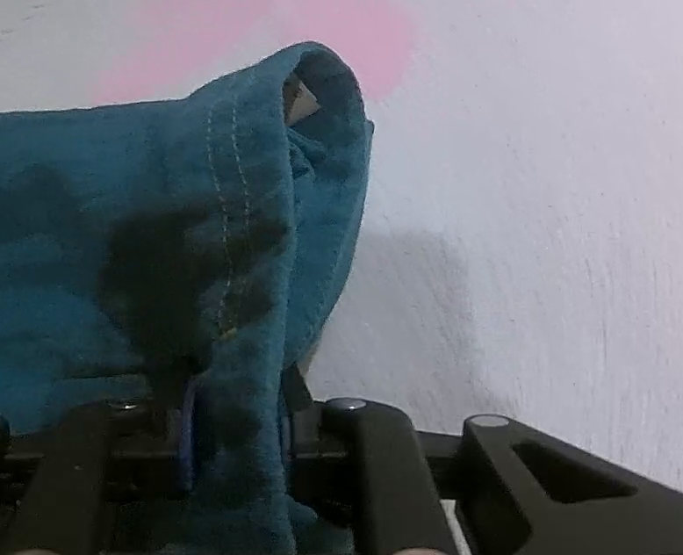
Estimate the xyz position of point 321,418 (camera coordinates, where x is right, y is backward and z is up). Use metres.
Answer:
(-0.003, -0.104, -0.023)

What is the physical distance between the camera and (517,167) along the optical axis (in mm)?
228

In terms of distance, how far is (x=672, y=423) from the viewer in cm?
15.7

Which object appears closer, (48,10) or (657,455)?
(657,455)

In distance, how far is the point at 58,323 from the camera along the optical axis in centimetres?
16.9

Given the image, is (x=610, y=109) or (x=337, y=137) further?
(x=610, y=109)

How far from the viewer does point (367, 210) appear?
227mm

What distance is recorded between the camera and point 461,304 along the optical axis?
195 mm

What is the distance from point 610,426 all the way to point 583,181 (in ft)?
0.303

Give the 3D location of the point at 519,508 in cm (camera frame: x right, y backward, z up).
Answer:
(2.1, -7.1, -2.7)

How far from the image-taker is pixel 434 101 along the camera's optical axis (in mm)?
261

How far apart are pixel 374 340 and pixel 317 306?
2.2cm

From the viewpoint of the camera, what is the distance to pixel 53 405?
157 millimetres

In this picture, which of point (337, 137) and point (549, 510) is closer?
point (549, 510)

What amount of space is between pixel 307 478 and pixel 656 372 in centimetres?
11.7

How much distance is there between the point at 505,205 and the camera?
21.7cm

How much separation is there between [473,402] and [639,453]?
0.048 m
